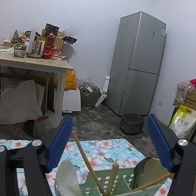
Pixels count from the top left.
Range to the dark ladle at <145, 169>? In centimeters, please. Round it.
Its depth is about 23 cm.

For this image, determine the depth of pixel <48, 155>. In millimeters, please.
Its depth is about 78 mm.

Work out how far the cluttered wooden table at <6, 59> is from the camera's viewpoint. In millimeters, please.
I'd estimate 756 mm.

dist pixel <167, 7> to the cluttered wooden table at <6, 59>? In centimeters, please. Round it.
roughly 268 cm

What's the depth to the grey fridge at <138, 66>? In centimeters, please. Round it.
The depth is 188 cm.

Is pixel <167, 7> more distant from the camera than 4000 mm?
No

